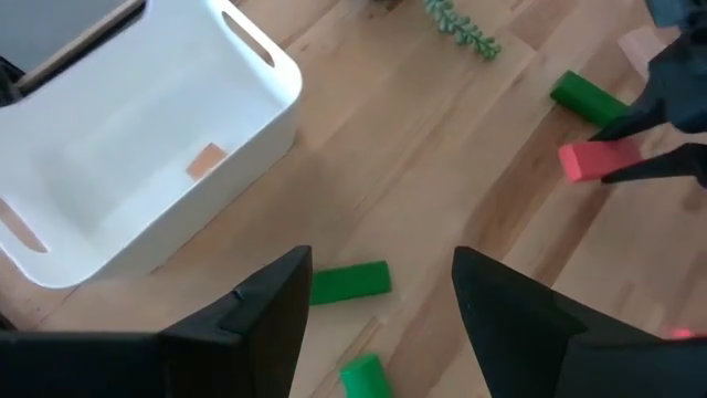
In a NumPy image array indexed as img[row, col] with row 0 at the top, is the row index of the red block at (590, 159) larger than that of the green bar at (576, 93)?
Yes.

Would a small leftward shift of the gripper, as seen by the wrist camera, take it toward or away from the green bar?
Away from.

In normalised coordinates running from -1 at the left edge to +1 at the right edge, is the green bar's horizontal coordinate negative or positive?
Positive.

